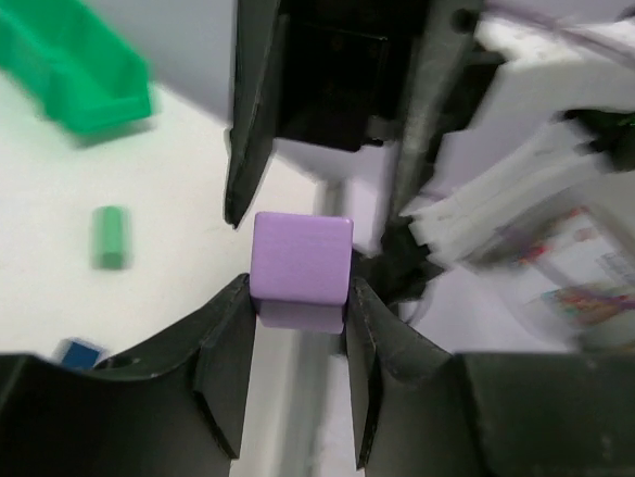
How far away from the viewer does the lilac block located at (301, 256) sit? 5.2 in
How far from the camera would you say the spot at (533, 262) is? 33.9 in
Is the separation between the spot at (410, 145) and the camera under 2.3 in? no
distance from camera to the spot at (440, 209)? 19.8 in
